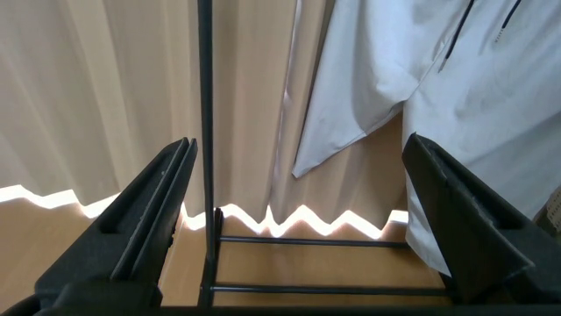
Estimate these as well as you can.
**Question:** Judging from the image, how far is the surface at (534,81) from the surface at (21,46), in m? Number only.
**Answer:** 0.909

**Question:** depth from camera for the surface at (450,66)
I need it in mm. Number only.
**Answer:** 451

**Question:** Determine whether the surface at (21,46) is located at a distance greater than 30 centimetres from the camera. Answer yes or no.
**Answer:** Yes

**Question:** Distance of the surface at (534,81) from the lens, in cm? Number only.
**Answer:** 39.5

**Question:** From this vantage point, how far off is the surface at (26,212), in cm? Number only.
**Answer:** 88.1

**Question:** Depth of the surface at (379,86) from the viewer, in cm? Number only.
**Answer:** 52.7

